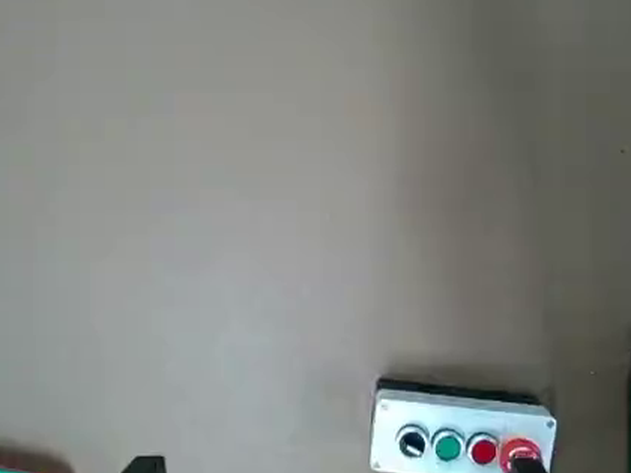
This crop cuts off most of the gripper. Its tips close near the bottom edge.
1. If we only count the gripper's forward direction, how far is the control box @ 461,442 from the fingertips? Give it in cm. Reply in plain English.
The forward distance from the fingertips along the approach axis to the control box @ 461,442 is 36.7 centimetres.
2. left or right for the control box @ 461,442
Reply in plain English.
With respect to the fingers, the control box @ 461,442 is located on the right.
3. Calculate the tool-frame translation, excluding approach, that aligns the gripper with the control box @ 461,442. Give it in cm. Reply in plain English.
To line the gripper up with the control box @ 461,442 in its own frame, it should move 8.3 centimetres right and 14.8 centimetres down.
